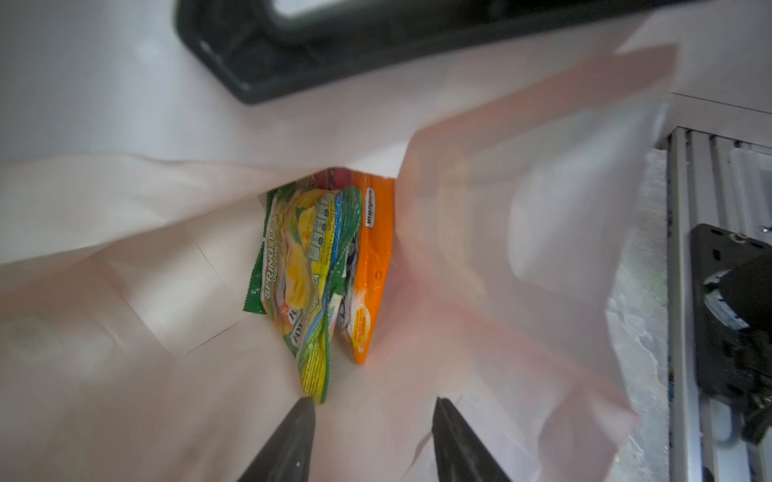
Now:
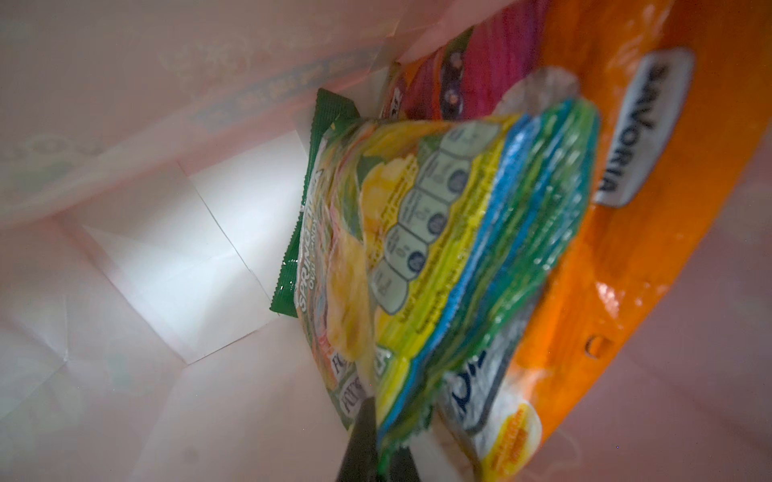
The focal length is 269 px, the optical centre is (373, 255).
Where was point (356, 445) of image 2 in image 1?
on the gripper
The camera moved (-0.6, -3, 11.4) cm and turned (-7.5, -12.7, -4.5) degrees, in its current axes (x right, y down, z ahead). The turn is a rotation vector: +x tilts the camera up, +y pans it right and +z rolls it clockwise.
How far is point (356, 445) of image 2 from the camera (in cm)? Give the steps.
Same point in image 1: it moves with the camera, so can't triangulate
Estimated depth: about 6.9 cm
